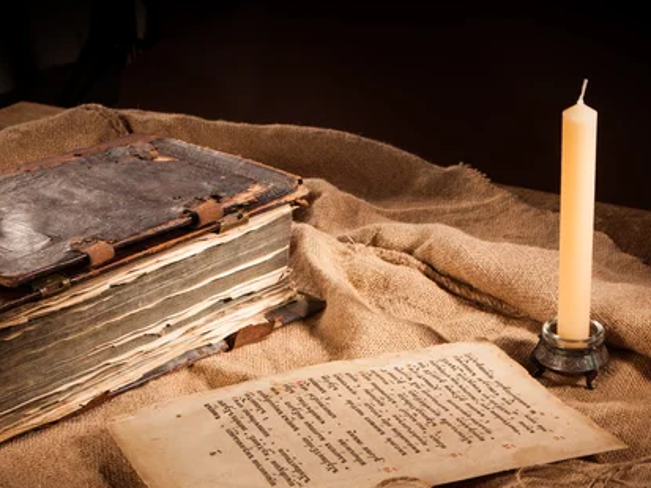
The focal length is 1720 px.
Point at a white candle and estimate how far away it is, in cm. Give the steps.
Position in the image: (576, 221)
Edges: (572, 337), (585, 82)
Span in the image = √((585 − 572)² + (337 − 82)²) = 255 px
Actual span ≈ 16.2 cm
Distance = focal length × actual span ÷ span in the image = 1720 × 16.2 ÷ 255 = 109.3 cm
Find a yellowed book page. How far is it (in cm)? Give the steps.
Position in the image: (342, 441)
Edges: (139, 474), (607, 432)
Span in the image = √((607 − 139)² + (474 − 432)²) = 470 px
Actual span ≈ 28.5 cm
Distance = focal length × actual span ÷ span in the image = 1720 × 28.5 ÷ 470 = 104.3 cm
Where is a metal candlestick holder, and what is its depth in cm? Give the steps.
Position in the image: (569, 353)
Edges: (531, 353), (607, 353)
Span in the image = 607 − 531 = 76 px
Actual span ≈ 4.9 cm
Distance = focal length × actual span ÷ span in the image = 1720 × 4.9 ÷ 76 = 110.9 cm
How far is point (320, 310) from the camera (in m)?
1.238
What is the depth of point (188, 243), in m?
1.115
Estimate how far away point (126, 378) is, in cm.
112.2
